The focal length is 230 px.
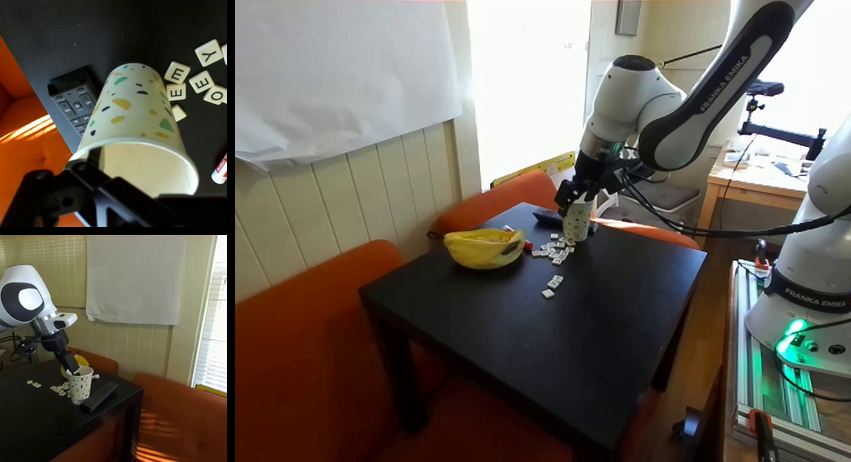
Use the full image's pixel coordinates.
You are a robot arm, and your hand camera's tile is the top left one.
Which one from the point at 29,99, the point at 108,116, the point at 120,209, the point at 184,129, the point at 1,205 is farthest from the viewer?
the point at 29,99

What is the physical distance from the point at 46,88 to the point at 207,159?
22.0 centimetres

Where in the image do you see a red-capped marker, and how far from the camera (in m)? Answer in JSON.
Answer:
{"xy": [222, 171], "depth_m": 0.290}

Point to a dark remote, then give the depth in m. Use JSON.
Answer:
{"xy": [77, 101], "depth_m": 0.231}

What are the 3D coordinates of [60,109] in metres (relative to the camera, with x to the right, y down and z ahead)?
(-0.054, -0.004, 0.239)

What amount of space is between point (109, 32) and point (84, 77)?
4.8 centimetres

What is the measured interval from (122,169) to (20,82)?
2.302ft

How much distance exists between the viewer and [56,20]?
0.638ft

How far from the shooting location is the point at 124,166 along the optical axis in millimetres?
183

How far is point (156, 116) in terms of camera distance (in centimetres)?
14.7

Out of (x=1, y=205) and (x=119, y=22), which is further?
(x=1, y=205)

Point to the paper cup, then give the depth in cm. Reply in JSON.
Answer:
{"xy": [138, 104], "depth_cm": 15.6}

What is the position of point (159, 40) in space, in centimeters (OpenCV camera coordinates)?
(4.0, -6.3, 19.7)

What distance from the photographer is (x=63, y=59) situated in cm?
21.9

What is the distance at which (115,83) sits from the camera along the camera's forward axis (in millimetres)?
191

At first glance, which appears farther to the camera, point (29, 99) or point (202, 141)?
point (29, 99)

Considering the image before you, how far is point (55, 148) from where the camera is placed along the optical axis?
2.172 feet

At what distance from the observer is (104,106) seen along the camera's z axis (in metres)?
0.17

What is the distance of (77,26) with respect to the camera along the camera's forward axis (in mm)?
196
